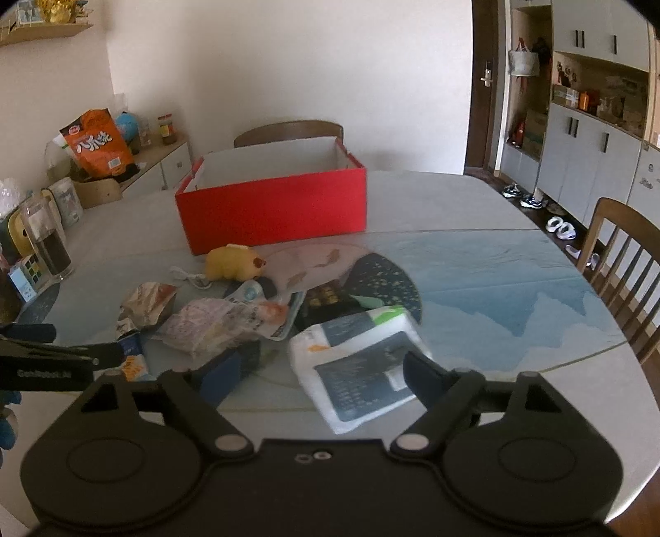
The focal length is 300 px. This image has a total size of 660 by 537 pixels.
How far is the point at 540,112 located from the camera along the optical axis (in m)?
1.908

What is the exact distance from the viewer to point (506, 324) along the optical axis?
317 mm

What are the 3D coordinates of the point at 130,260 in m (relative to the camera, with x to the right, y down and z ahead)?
(-0.344, -0.040, 0.469)

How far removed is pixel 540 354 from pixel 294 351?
272mm

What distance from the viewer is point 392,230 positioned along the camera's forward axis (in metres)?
0.486

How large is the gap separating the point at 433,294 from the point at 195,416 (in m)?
0.346

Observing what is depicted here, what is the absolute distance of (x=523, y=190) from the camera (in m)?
2.345

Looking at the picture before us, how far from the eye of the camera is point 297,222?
454 millimetres

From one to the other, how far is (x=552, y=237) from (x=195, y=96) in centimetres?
245.7

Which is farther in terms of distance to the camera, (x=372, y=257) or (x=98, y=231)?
(x=98, y=231)

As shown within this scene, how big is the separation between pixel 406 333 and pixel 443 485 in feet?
0.757

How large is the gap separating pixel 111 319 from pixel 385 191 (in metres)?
0.550

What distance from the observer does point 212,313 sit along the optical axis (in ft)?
0.982

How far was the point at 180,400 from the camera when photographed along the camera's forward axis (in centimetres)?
7.0

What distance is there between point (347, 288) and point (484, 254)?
0.755ft

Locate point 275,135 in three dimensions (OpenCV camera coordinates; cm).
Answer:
(-19.5, -60.4, 115.0)

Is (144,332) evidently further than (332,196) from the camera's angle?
No

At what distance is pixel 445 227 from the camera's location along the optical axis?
492mm

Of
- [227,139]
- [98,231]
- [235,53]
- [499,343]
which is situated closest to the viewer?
[499,343]

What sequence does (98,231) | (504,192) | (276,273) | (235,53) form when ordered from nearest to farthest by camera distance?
(276,273) → (98,231) → (235,53) → (504,192)

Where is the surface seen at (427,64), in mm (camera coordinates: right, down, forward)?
(448, -936, 1019)

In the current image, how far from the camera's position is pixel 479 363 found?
0.281 meters

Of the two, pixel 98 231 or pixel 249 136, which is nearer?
pixel 98 231
